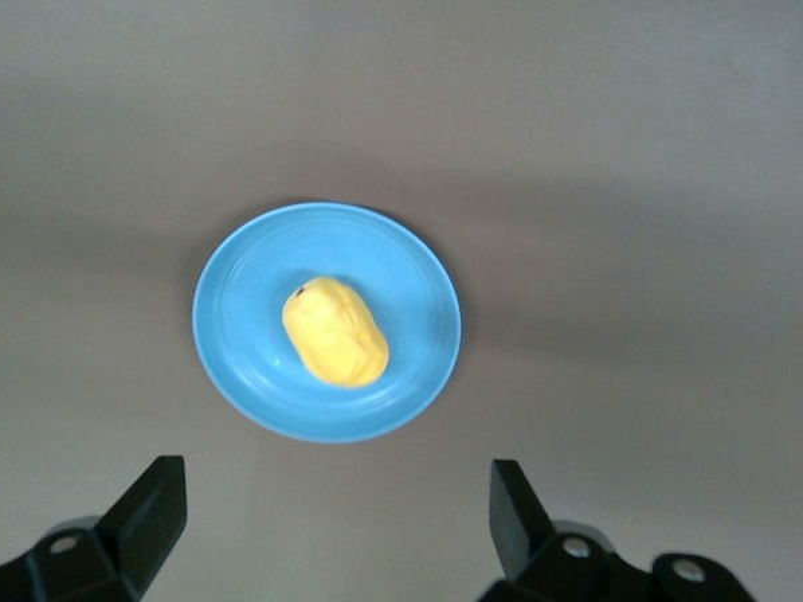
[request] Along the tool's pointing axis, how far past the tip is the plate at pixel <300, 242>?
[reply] ~22.4 centimetres
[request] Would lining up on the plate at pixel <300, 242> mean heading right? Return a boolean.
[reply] false
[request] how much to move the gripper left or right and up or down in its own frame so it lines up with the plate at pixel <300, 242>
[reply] left: 4.3 centimetres / up: 6.3 centimetres
